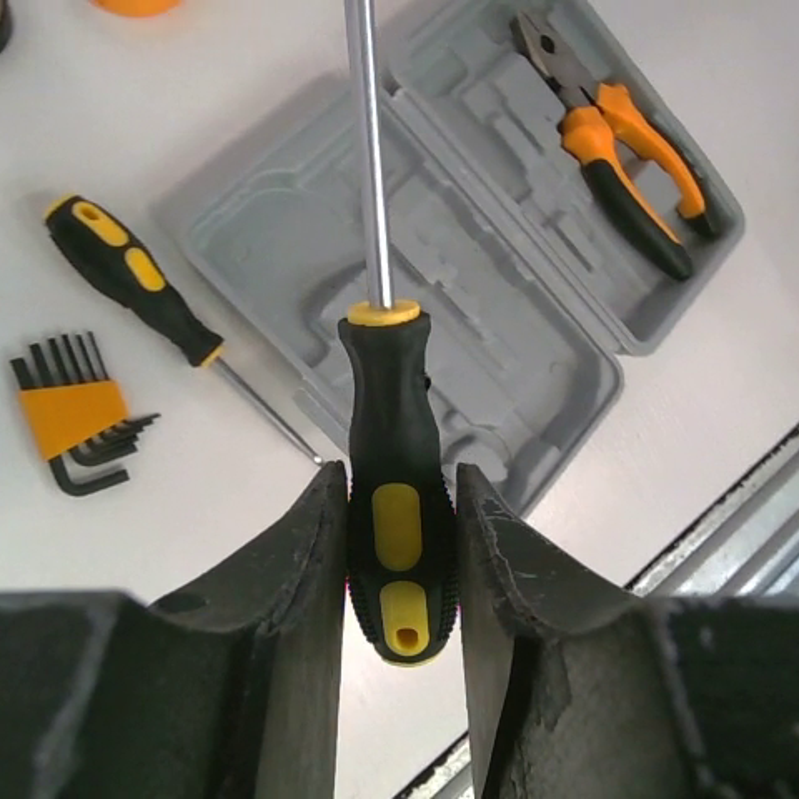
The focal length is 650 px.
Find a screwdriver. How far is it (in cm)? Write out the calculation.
Pixel: (401, 516)
Edges: (340, 333), (428, 330)
Apparent size = √((428 − 340)² + (333 − 330)²) = 88 px
Real size ≈ 1.7 cm
Depth = focal length × real size / apparent size = 650 × 1.7 / 88 = 12.6 cm
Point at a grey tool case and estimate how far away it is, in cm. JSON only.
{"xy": [528, 282], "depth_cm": 32.7}
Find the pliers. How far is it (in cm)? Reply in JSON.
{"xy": [601, 117], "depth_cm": 34.3}
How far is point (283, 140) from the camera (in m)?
0.28
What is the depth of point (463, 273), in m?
0.32
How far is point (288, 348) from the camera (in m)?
0.28
